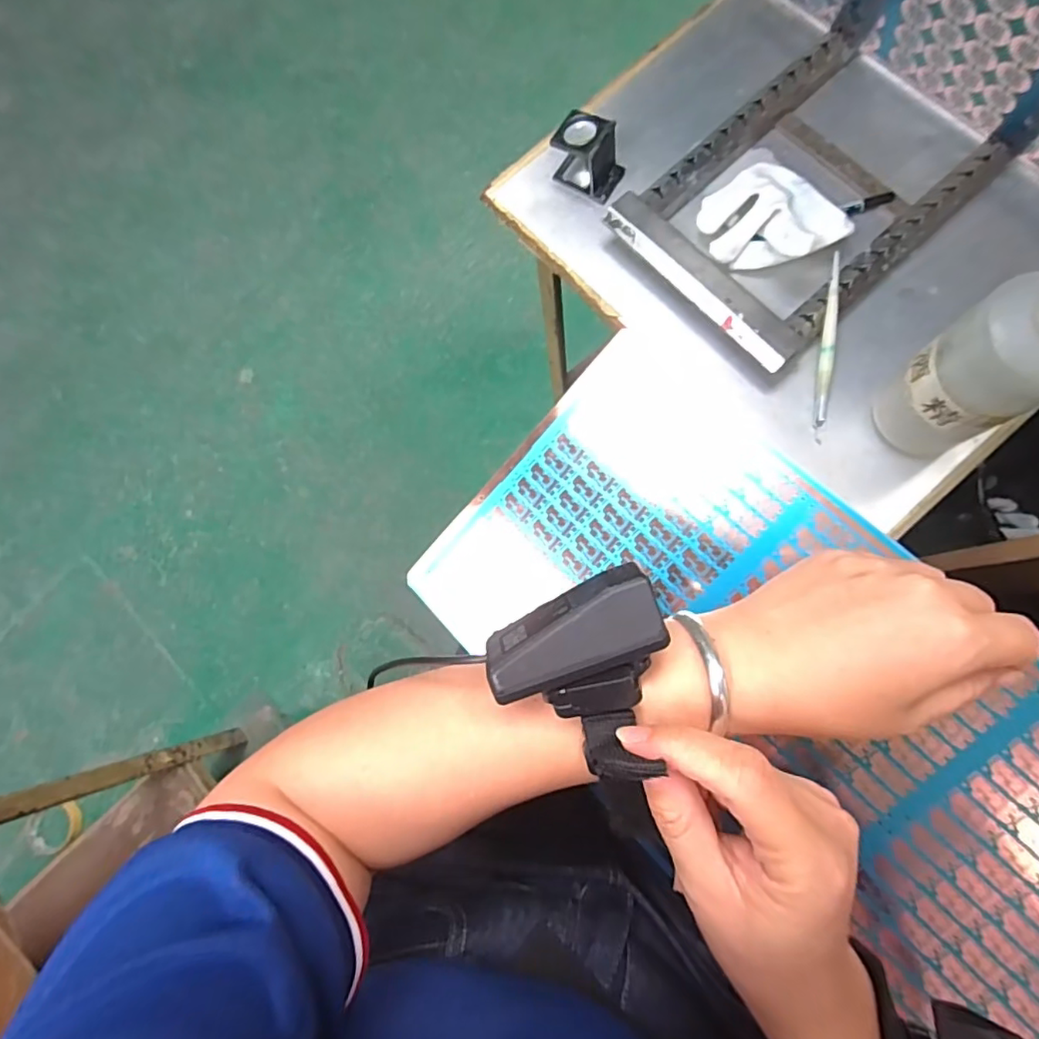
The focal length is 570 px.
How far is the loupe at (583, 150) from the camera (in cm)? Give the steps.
Opposite edges: (587, 112), (587, 196)
Actual span ~ 7.4 cm
Apparent span = 196 - 112 = 84 px
Distance from the camera = focal length * actual span / apparent span = 570 * 7.4 / 84 = 50.2 cm
